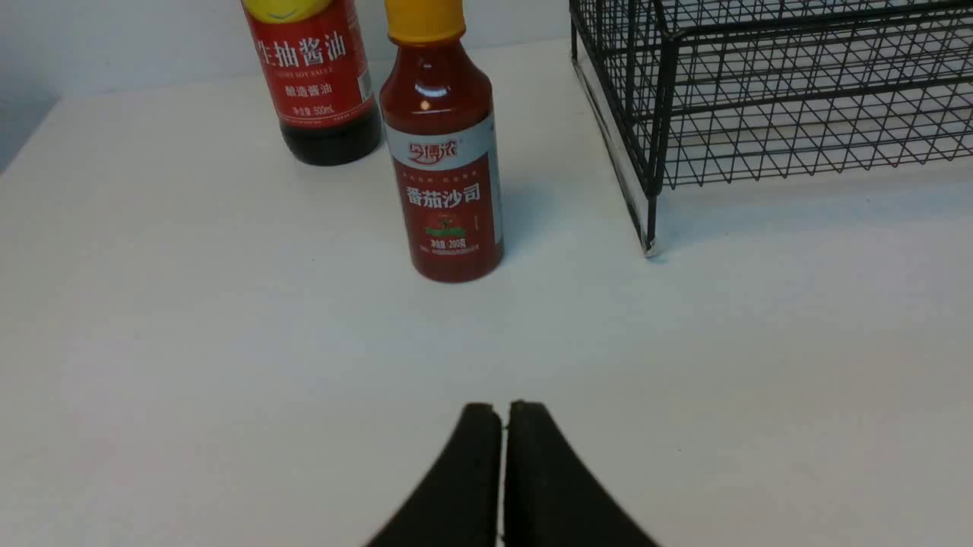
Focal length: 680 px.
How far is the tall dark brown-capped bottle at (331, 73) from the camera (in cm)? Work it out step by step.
True size: about 6.2 cm
Edges: (268, 87), (368, 65)
Size in pixels = sqrt((368 - 268)^2 + (87 - 65)^2) = 102 px
Distance = focal length * true size / size in pixels = 680 * 6.2 / 102 = 41.3 cm
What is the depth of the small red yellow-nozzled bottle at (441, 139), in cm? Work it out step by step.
True size: about 4.8 cm
Edges: (388, 144), (495, 136)
Size in pixels = sqrt((495 - 388)^2 + (144 - 136)^2) = 107 px
Distance = focal length * true size / size in pixels = 680 * 4.8 / 107 = 30.5 cm
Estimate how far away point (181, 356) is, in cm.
33.4
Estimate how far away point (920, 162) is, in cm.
40.3
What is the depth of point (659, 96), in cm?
30.4
